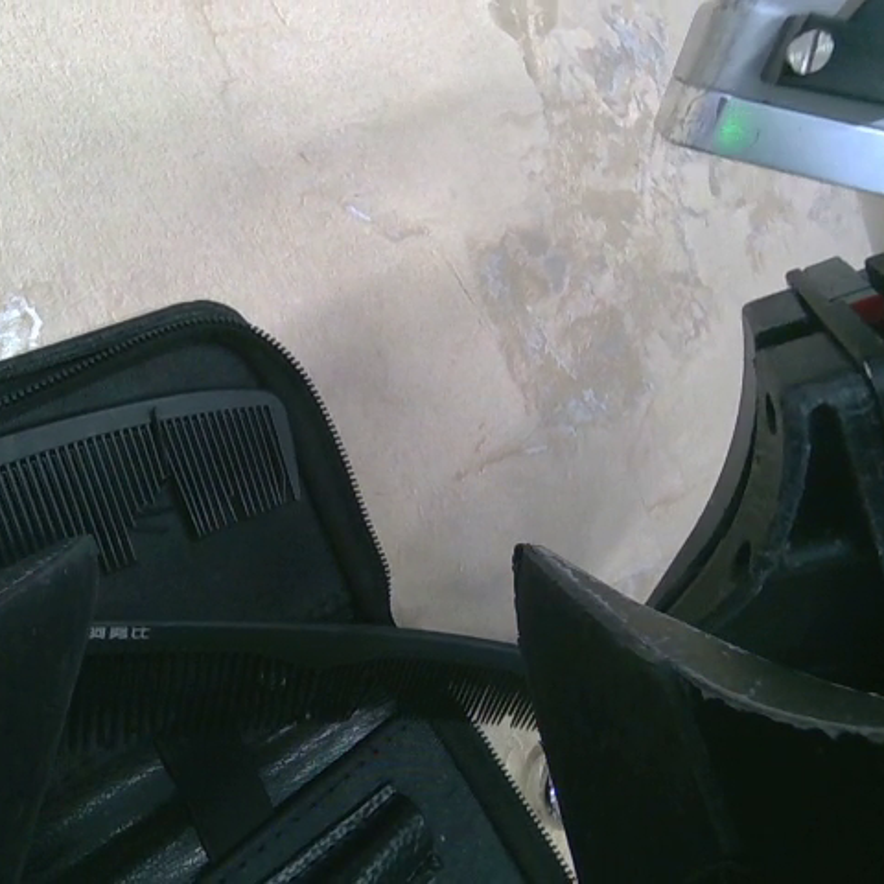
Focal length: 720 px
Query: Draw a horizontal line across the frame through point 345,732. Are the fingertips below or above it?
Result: above
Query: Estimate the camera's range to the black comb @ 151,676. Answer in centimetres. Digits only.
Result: 15.8
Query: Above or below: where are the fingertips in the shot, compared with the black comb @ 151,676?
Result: above
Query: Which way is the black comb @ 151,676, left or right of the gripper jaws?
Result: left
